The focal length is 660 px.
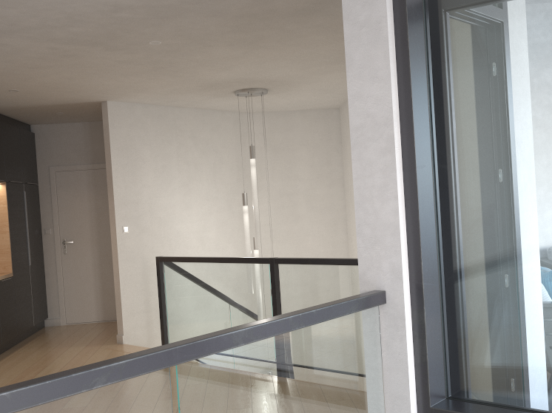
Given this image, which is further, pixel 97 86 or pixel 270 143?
pixel 270 143

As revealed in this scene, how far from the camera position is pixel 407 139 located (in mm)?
2454

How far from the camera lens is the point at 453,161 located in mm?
2467

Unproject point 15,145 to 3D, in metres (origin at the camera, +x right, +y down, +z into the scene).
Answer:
(-3.15, -0.73, 7.99)

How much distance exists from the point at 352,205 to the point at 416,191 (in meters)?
6.01

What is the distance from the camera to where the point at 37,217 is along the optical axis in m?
8.65

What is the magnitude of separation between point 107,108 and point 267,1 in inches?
145

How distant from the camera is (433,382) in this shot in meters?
2.46

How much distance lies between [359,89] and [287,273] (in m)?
3.05

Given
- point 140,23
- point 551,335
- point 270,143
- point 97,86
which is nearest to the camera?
point 551,335

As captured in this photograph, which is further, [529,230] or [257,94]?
[257,94]

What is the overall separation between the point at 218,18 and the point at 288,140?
467 cm

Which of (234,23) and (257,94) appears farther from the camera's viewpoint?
(257,94)

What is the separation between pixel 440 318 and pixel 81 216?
7099 mm

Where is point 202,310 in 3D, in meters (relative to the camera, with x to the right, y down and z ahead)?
(-0.69, 0.97, 6.13)

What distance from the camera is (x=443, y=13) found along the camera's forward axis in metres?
2.47

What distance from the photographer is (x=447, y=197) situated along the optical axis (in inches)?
98.1

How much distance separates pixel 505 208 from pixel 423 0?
86cm

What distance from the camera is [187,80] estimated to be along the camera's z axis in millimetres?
6379

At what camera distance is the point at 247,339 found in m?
1.93

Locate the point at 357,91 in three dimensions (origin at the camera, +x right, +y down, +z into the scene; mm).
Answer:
(314, -447, 2544)

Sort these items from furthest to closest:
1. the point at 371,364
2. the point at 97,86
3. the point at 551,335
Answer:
1. the point at 97,86
2. the point at 371,364
3. the point at 551,335

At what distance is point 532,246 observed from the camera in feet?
7.49
